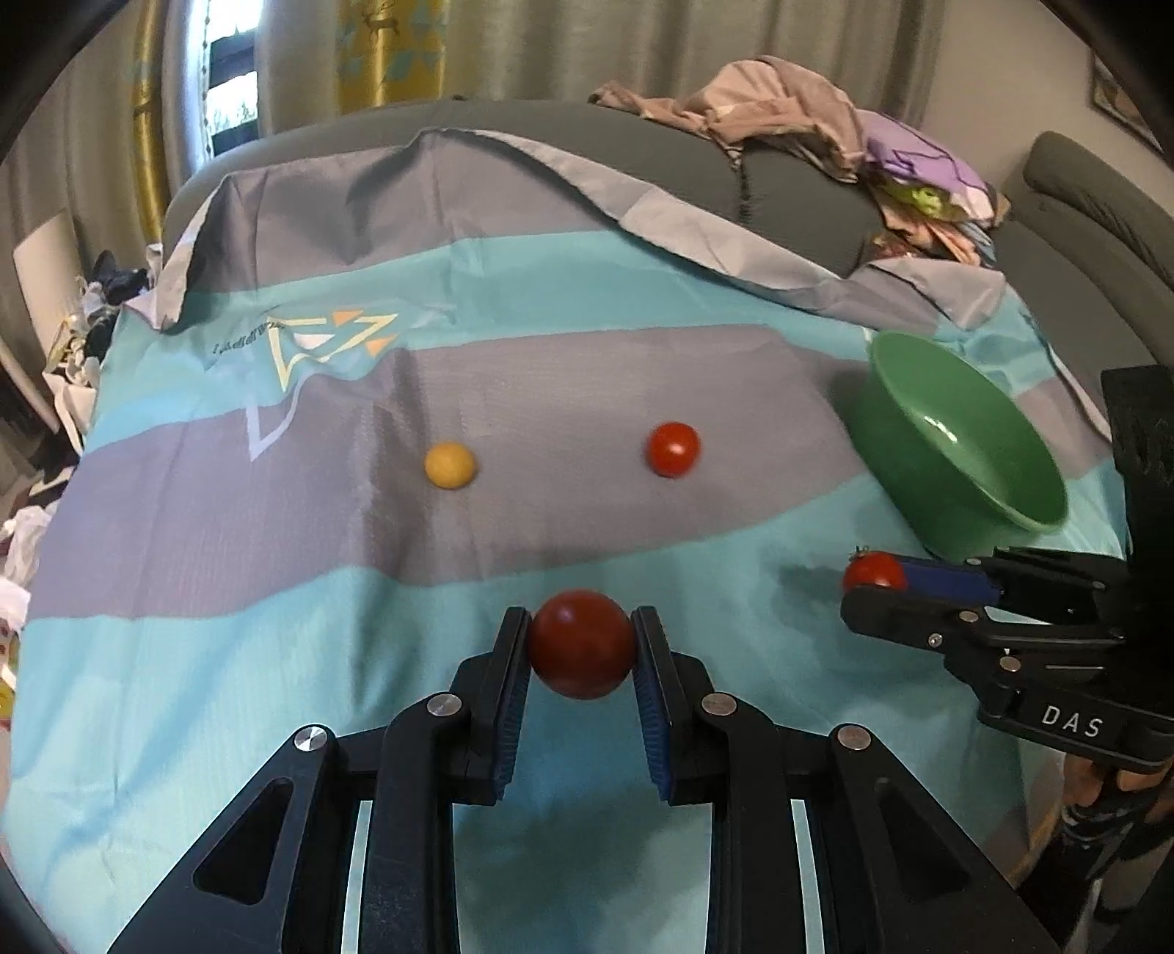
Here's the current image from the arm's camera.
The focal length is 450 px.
Q: Suppose a lens blur is added that grows stronger with distance from the camera. Which of the small yellow fruit at (450,465) or the dark red tomato at (580,641) would be less blurred?
A: the dark red tomato
Q: After swapping the positions of the small red tomato at (674,445) and the small yellow fruit at (450,465) in an editor, which side of the small yellow fruit at (450,465) is the small red tomato at (674,445) on, right or left?
A: left
Q: To put the green bowl at (955,442) dead centre, is aiming the camera a bit more to the left the correct fix?
A: no
